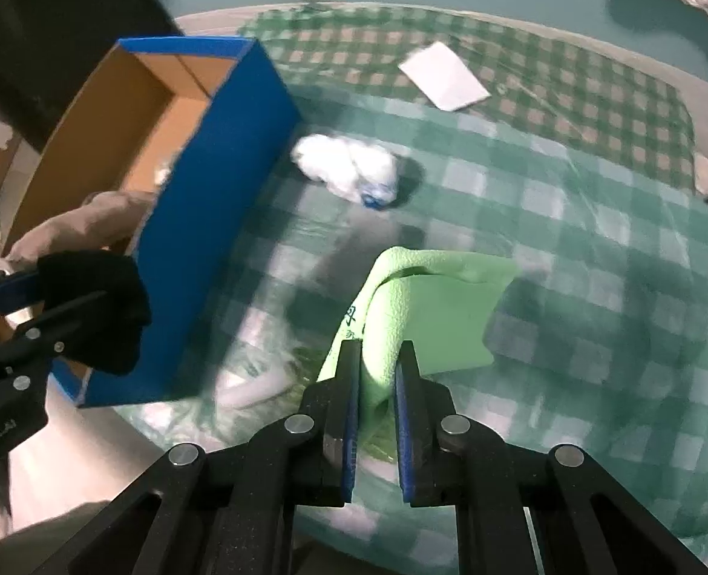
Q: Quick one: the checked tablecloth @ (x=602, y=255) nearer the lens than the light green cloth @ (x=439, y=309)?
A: No
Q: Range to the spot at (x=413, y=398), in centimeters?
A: 8.8 cm
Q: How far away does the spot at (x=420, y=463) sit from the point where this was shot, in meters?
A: 0.070 m
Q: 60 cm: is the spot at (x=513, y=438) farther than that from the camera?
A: No
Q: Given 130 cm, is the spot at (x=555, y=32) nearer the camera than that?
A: Yes
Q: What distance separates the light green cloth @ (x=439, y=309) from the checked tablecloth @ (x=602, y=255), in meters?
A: 0.211 m
